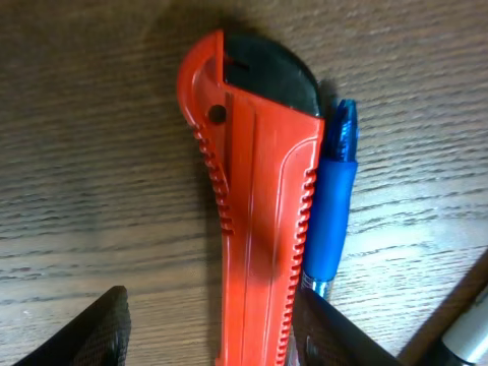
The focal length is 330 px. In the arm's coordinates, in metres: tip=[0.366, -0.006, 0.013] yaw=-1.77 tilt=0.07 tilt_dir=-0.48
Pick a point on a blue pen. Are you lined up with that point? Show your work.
Blue pen: at (339, 166)
Spot straight below the gripper: (211, 255)
Error right in the image ~ 0.037 m
Error up in the image ~ 0.037 m
Image right, in the arm's axes = (cos(yaw), sin(yaw)) = (cos(-1.77), sin(-1.77)) = (-0.198, -0.980)
Image up, in the arm's axes = (-sin(yaw), cos(yaw)) = (0.980, -0.198)
Move = error right * image right + error up * image up = 0.037 * (-0.198, -0.980) + 0.037 * (0.980, -0.198) = (0.029, -0.044) m
Goal = tip + move = (0.366, -0.006) + (0.029, -0.044) = (0.395, -0.050) m
Length of the move = sqrt(0.029**2 + (-0.044)**2) = 0.053 m
Lined up (within 0.02 m)? 0.053 >= 0.02, so no
